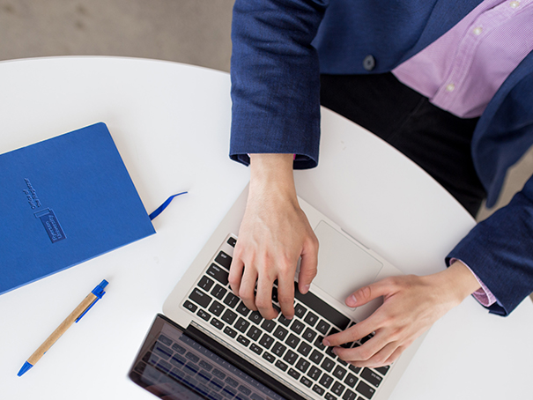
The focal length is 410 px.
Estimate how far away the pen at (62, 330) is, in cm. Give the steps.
Edges: (108, 281), (18, 376)
Actual size across the line of sight ≈ 19.9 cm
Apparent size = √((108 - 18)² + (376 - 281)²) = 131 px
Depth = focal length · actual size / apparent size = 410 · 19.9 / 131 = 62.3 cm
